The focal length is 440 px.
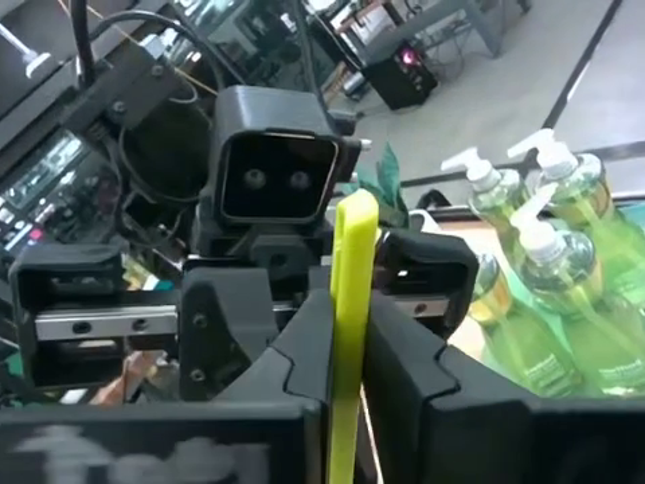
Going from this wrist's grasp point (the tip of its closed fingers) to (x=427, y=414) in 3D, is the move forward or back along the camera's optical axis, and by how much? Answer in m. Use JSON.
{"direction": "back", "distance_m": 0.047}

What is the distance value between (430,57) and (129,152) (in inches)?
152.39

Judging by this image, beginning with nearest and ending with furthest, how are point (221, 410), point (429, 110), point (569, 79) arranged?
point (221, 410) → point (569, 79) → point (429, 110)

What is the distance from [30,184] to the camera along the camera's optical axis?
164.07 inches

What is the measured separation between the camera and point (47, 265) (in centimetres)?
16.0

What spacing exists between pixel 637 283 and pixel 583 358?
0.101m

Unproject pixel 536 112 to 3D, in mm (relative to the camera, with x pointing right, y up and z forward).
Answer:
(1167, 707, 2389)

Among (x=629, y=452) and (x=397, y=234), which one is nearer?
(x=629, y=452)

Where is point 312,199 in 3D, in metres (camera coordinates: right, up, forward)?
(-0.005, 0.019, 0.195)

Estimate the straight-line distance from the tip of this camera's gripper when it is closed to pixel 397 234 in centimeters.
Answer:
9.2

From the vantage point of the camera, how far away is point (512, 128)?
8.049 ft

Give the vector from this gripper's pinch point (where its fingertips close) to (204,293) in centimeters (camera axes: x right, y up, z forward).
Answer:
(-5.0, -0.1, 4.6)

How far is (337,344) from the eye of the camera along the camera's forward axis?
0.091m

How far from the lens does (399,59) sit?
11.307 ft

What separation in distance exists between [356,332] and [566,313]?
365 mm

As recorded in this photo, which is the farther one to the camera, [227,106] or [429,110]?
[429,110]

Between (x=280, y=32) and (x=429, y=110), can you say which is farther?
(x=280, y=32)

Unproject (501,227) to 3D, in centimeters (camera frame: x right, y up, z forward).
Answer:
(19.8, 1.6, 48.6)

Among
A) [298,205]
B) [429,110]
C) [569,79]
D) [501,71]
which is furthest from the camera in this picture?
[429,110]

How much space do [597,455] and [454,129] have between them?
3100mm

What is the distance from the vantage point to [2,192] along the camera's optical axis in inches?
160.89

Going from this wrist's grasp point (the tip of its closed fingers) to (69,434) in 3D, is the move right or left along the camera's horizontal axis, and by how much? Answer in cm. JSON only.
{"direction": "left", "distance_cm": 2.7}

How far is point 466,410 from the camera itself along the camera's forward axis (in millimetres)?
56

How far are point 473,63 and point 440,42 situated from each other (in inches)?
15.28

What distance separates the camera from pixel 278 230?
7.67 inches

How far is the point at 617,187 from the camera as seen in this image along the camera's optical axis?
5.563 feet

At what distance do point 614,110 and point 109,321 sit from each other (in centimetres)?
237.8
